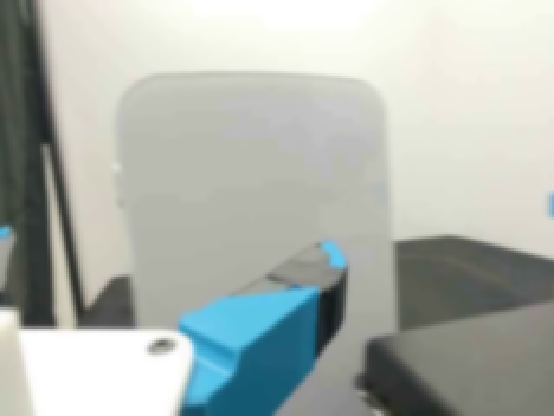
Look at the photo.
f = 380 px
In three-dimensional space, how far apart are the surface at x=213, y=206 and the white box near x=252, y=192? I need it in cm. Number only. 3.3
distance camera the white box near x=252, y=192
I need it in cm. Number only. 30.7
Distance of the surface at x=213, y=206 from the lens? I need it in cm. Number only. 29.7
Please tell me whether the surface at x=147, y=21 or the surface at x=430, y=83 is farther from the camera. surface at x=430, y=83
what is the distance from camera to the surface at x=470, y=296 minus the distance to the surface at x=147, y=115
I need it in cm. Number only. 42.1
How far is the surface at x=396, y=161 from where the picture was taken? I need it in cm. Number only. 113.7
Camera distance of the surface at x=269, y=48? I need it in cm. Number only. 101.3
